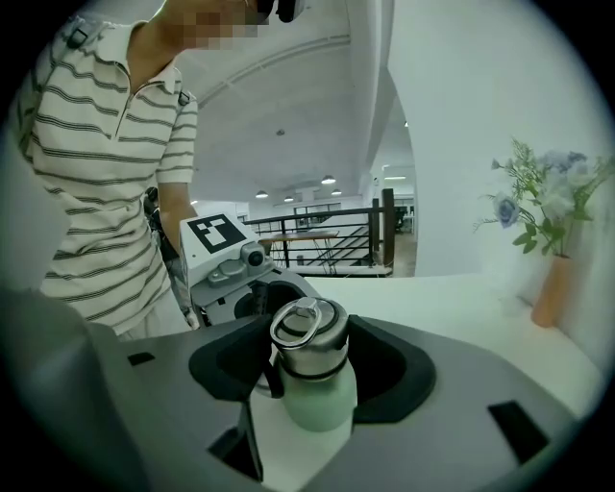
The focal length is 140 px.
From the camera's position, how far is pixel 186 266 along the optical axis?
4.22 inches

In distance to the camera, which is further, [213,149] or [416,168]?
[213,149]

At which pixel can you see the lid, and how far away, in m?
(309, 337), 0.071 m

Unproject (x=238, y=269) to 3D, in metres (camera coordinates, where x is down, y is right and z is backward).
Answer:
(0.025, -0.069, -0.136)

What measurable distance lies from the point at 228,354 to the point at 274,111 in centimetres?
365.7

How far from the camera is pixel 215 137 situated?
2657mm

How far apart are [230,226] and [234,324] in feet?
0.392

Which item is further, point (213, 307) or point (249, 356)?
point (213, 307)

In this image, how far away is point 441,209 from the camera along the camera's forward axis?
1.695ft

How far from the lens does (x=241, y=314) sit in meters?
0.120

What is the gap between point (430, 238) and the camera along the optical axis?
63.8 cm

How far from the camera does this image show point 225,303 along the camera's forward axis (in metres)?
0.115

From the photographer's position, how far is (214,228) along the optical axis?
0.142 metres

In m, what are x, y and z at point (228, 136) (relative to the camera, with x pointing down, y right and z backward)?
(-2.582, -1.921, -2.760)

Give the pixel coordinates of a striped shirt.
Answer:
(106, 163)

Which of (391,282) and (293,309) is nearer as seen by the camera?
(293,309)

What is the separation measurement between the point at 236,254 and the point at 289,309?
0.290ft

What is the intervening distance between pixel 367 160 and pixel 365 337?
3664 millimetres

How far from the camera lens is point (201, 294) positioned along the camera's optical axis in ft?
0.370
